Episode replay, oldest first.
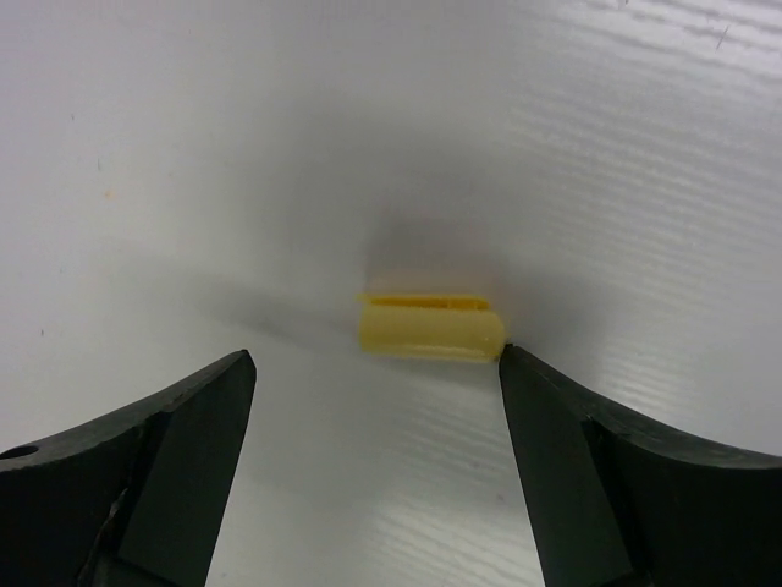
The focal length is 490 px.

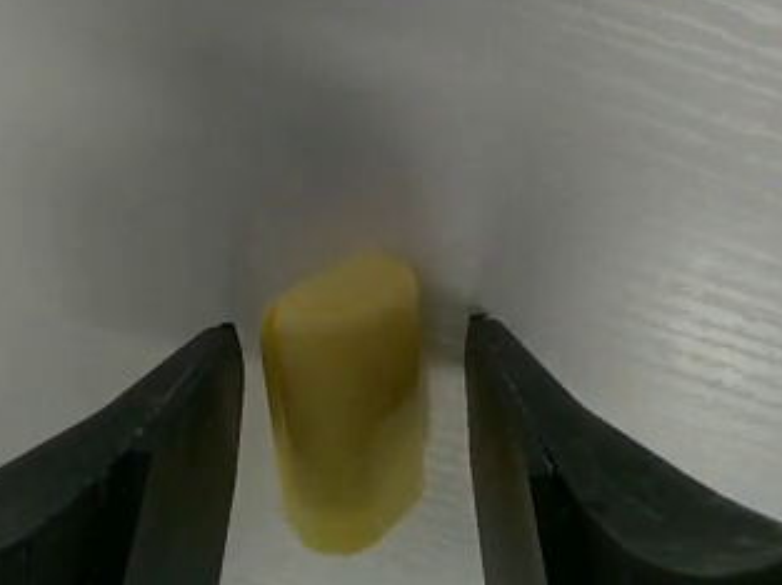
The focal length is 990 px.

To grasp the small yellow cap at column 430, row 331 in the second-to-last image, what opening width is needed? 0.8 inches
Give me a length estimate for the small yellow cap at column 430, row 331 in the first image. 1.7 inches
